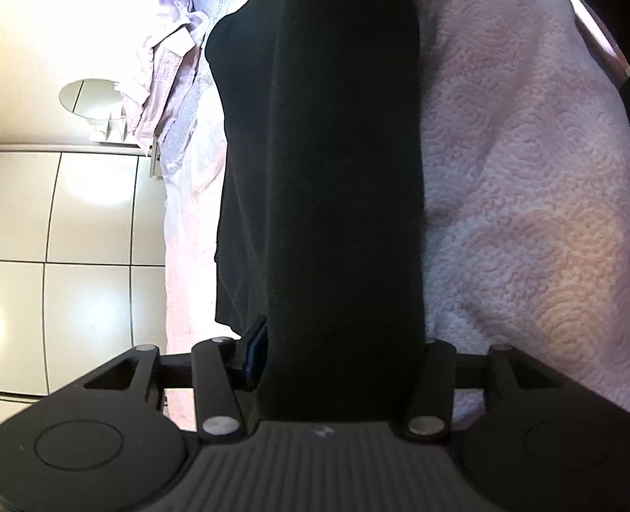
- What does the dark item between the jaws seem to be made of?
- Soft fabric
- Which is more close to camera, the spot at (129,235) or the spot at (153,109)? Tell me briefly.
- The nearer one is the spot at (153,109).
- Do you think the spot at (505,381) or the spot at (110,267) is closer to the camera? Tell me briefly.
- The spot at (505,381), I think.
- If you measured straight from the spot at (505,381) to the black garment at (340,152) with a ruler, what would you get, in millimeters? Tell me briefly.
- approx 74 mm
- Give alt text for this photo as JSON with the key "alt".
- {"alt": "A black gripper at a piece of dark cloth lying on a soft pastel blanket, with pale floor tiles to the left"}
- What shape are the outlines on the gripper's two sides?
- They are oval.
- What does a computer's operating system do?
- It manages the hardware and lets other programs run.
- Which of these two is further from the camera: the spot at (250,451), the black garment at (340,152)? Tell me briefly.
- The black garment at (340,152) is the more distant one.
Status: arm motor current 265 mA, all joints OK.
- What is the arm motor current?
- The arm motor current is 265 mA.
